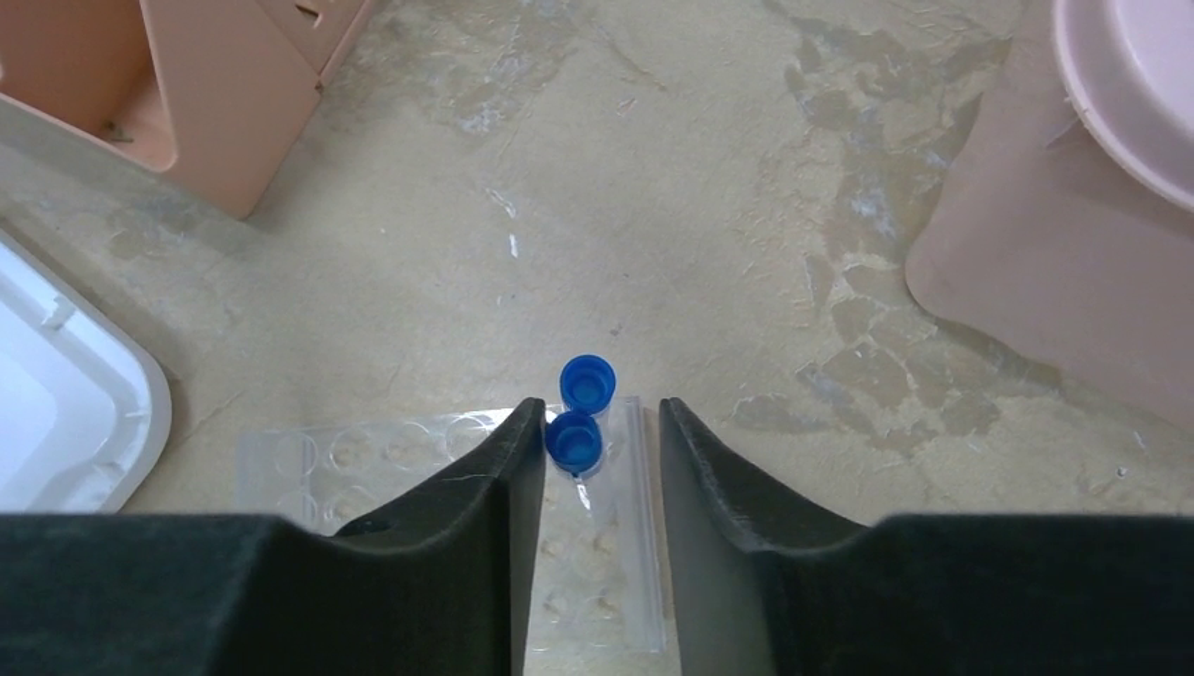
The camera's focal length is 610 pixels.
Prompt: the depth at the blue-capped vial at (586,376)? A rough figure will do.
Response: Measured from the camera, the blue-capped vial at (586,376) is 14 cm away.

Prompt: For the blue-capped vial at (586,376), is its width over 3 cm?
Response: No

